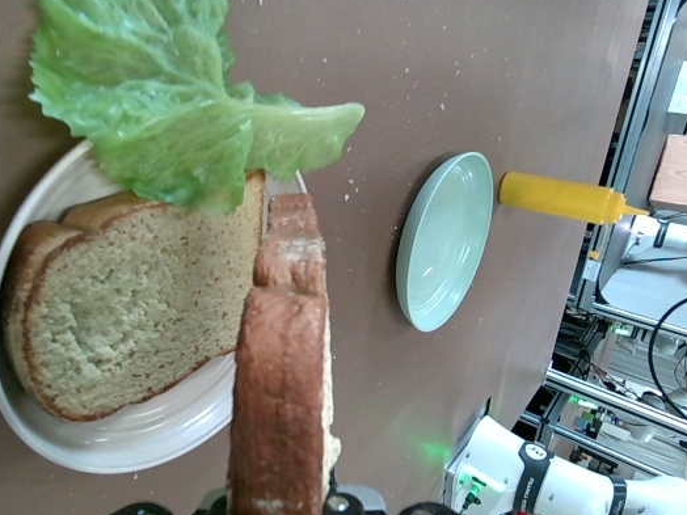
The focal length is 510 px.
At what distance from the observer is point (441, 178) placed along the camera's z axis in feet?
1.599

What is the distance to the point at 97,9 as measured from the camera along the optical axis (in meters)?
0.211

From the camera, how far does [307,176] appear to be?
36.3 centimetres

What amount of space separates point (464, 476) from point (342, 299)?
0.649 metres

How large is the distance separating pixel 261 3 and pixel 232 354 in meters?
0.217

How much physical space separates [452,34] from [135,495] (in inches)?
18.09

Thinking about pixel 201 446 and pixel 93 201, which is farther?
pixel 201 446

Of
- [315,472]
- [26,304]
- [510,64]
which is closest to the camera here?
[315,472]

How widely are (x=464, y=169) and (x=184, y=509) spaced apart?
1.365 feet

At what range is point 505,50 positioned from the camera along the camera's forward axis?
0.594 metres

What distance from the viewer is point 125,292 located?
0.806 ft

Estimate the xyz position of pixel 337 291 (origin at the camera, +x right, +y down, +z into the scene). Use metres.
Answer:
(-0.005, 0.030, 0.439)

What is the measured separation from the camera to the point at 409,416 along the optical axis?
0.673m

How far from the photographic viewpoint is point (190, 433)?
0.308m

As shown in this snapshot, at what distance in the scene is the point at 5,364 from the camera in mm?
210

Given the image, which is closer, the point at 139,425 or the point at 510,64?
the point at 139,425

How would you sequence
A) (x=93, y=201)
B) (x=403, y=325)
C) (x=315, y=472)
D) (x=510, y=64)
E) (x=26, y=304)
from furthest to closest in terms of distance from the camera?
(x=510, y=64) > (x=403, y=325) > (x=93, y=201) > (x=26, y=304) > (x=315, y=472)

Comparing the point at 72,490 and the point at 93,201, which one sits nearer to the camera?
the point at 93,201

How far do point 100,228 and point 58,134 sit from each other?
1.75 inches

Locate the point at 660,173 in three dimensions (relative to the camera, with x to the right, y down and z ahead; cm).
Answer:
(173.4, -45.8, 281.9)

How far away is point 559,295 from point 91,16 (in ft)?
4.468

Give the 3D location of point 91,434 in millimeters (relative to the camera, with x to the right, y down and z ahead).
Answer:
(-131, 92, 256)

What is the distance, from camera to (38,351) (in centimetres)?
21.2
